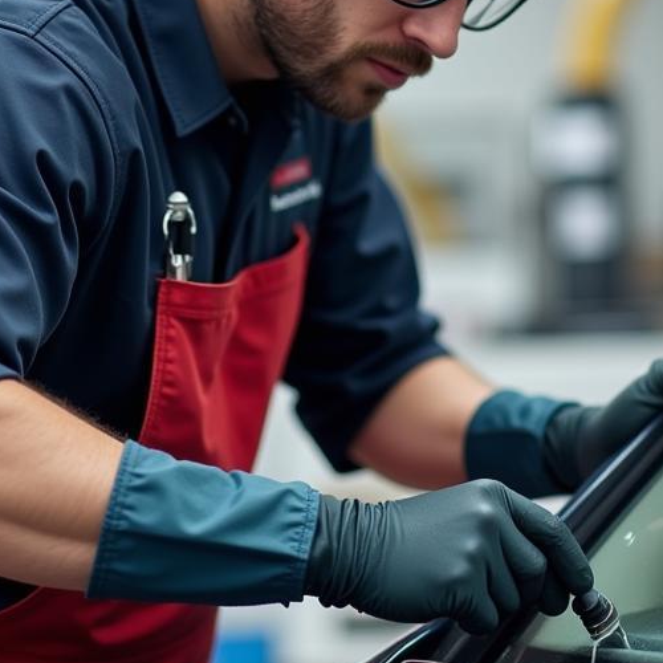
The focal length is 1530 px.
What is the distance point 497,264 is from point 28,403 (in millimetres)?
6750

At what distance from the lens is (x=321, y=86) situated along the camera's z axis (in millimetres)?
1319

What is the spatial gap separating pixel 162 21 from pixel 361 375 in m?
0.48

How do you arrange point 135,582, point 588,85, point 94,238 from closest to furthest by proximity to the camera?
point 135,582
point 94,238
point 588,85

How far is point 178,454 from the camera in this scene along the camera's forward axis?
130cm

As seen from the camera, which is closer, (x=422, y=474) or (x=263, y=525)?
(x=263, y=525)

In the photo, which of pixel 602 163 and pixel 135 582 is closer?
pixel 135 582

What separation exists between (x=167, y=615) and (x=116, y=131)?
42cm

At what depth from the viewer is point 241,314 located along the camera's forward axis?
1382mm

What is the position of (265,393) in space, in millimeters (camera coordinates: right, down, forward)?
(-61, 57, 1435)

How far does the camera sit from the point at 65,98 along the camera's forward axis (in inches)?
44.1

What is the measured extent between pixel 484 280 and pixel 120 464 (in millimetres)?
5684

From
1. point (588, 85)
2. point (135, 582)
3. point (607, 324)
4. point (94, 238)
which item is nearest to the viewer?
point (135, 582)

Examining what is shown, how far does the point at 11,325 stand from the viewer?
1000mm

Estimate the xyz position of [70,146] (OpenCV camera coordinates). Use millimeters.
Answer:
(-188, -134, 1113)

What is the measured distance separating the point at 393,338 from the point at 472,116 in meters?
7.94

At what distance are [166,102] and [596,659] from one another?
591mm

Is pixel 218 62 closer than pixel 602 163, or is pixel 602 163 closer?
pixel 218 62

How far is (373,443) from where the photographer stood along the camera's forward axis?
162 centimetres

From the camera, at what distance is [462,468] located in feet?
5.05

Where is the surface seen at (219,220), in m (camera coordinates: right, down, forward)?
(-0.10, -0.10, 1.37)

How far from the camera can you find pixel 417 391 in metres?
1.59

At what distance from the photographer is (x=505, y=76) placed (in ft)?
31.6
